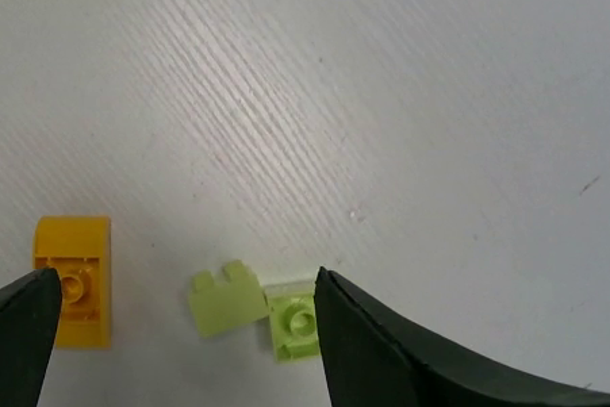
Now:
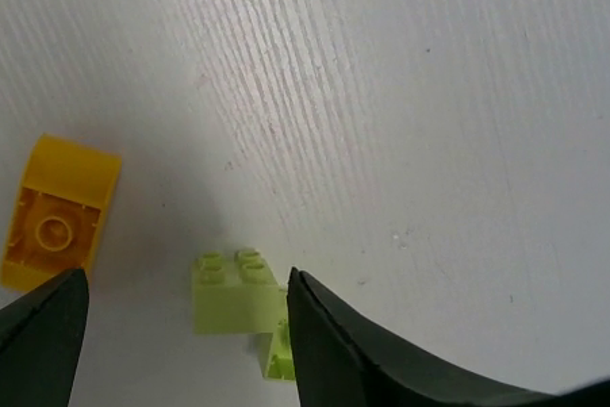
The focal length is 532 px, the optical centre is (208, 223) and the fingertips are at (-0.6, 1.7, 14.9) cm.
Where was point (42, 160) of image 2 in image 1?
[45, 234]
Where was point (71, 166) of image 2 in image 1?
[68, 232]
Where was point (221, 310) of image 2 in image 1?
[217, 312]
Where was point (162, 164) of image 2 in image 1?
[142, 212]
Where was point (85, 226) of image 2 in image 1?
[93, 275]
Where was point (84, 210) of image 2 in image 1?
[87, 262]
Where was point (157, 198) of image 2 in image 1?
[146, 240]
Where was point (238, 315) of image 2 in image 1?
[233, 312]
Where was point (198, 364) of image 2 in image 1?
[222, 372]
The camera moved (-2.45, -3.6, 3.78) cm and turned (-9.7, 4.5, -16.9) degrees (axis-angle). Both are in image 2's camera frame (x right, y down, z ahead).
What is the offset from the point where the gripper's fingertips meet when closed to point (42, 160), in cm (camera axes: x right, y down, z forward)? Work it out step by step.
Match in image 1: (45, 234)
Lens distortion: small
Corrected for the turn = (45, 234) rotated by (9.7, -4.5, 16.9) degrees = (13, 87)
Shift in y = 87 − 160 = -73 px
Pixels from centre = 87 − 223 = -136 px
Depth = (focal length × move down − pixels from centre × move ahead) / shift = (532 × (-3.6) − (-136) × 3.78) / (-73) = (-1915.2 − (-514.08)) / (-73) = -1401.12 / (-73) = 19.2 cm
Right of the camera = (x − centre x) × depth / focal length = (42 − 208) × 19.2 / 532 = -6.0 cm
Down from the camera = (y − centre y) × depth / focal length = (160 − 223) × 19.2 / 532 = -2.3 cm
From the fingertips = (right, down, depth) − fingertips = (-6.0, -2.3, 19.2) − (-0.6, 1.7, 14.9) = (-5.4, -4.0, 4.3) cm
Between the fingers? no
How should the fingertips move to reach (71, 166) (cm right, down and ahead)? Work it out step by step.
Match in image 1: (68, 232)
Lens distortion: small
Corrected for the turn = (68, 232) rotated by (9.7, -4.5, 16.9) degrees = (37, 92)
Shift in y = 92 − 166 = -74 px
Pixels from centre = 92 − 223 = -131 px
Depth = (focal length × move down − pixels from centre × move ahead) / shift = (532 × (-3.6) − (-131) × 3.78) / (-74) = (-1915.2 − (-495.18)) / (-74) = -1420.02 / (-74) = 19.2 cm
Right of the camera = (x − centre x) × depth / focal length = (71 − 208) × 19.2 / 532 = -4.9 cm
Down from the camera = (y − centre y) × depth / focal length = (166 − 223) × 19.2 / 532 = -2.1 cm
From the fingertips = (right, down, depth) − fingertips = (-4.9, -2.1, 19.2) − (-0.6, 1.7, 14.9) = (-4.3, -3.8, 4.3) cm
Between the fingers? no
